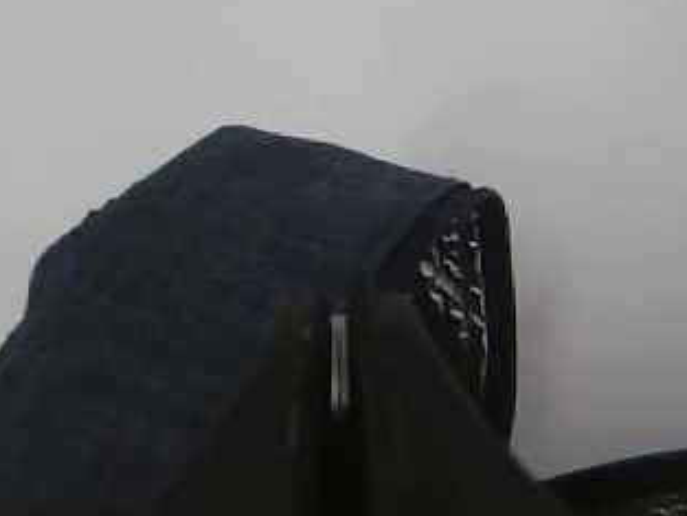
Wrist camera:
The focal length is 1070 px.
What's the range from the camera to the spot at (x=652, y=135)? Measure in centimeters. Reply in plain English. In camera coordinates, the spot at (x=652, y=135) has a depth of 38.1 cm.
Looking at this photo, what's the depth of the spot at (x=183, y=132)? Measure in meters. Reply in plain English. The range from the camera to the spot at (x=183, y=132) is 0.407 m.
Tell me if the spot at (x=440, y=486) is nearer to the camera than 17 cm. Yes.
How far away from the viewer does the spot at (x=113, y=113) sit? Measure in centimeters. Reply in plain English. The distance from the camera to the spot at (x=113, y=113) is 41.5 cm.
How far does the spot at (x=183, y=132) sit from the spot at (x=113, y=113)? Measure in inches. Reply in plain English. The Euclidean distance from the spot at (x=113, y=113) to the spot at (x=183, y=132) measures 1.2 in.
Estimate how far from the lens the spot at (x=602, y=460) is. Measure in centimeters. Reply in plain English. The spot at (x=602, y=460) is at a depth of 33.2 cm.
